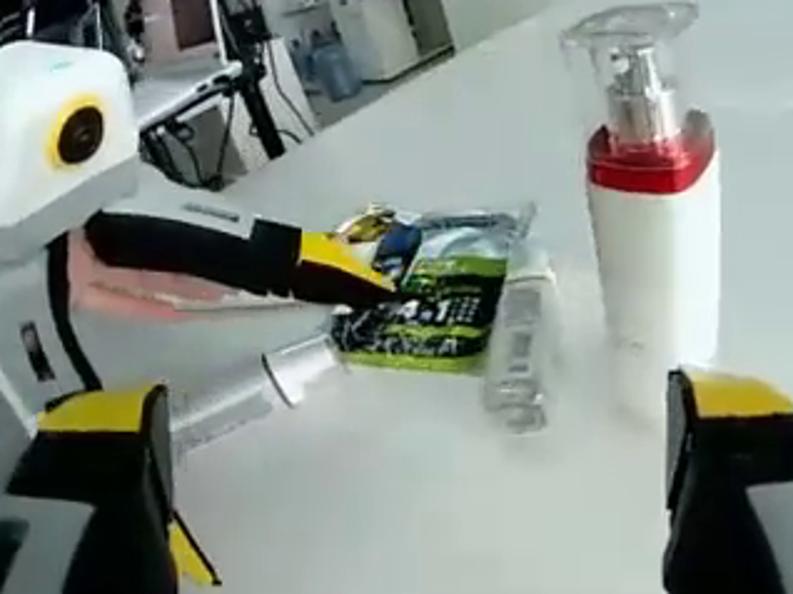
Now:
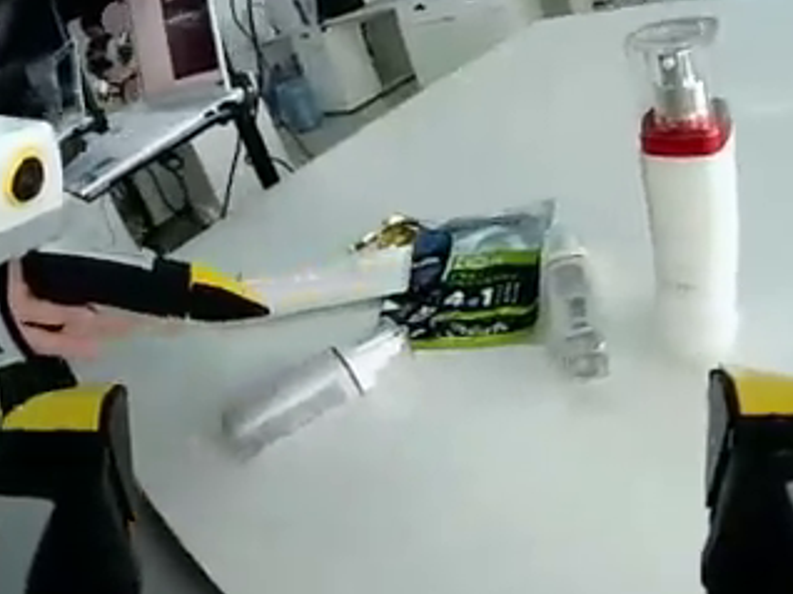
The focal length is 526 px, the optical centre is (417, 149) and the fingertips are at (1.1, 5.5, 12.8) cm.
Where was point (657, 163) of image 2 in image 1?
[607, 196]
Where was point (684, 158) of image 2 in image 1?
[642, 195]
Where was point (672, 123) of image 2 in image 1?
[629, 147]
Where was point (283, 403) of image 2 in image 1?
[209, 407]
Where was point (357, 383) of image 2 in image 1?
[284, 395]
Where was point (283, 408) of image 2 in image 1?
[207, 412]
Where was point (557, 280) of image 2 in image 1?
[510, 306]
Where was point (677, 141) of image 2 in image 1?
[634, 172]
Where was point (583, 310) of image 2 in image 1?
[528, 348]
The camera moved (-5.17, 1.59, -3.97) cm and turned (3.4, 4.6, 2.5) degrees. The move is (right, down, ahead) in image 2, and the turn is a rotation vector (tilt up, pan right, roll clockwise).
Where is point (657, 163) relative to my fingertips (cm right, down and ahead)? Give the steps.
Same point in image 1: (607, 196)
Lens distortion: too large to triangulate
Depth ≈ 20.1 cm
Right of the camera ≈ 9.9 cm
Down from the camera ≈ 0.6 cm
Offset = (right, down, depth) - fingertips = (9.9, 0.6, 20.1) - (1.1, 5.5, 12.8) = (8.8, -4.9, 7.3) cm
Would closing now pinch that exact spot? no
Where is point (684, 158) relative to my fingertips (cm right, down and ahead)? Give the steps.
Same point in image 1: (642, 195)
Lens distortion: too large to triangulate
Depth ≈ 19.1 cm
Right of the camera ≈ 10.7 cm
Down from the camera ≈ 0.3 cm
Offset = (right, down, depth) - fingertips = (10.7, 0.3, 19.1) - (1.1, 5.5, 12.8) = (9.6, -5.2, 6.3) cm
Would closing now pinch that exact spot? no
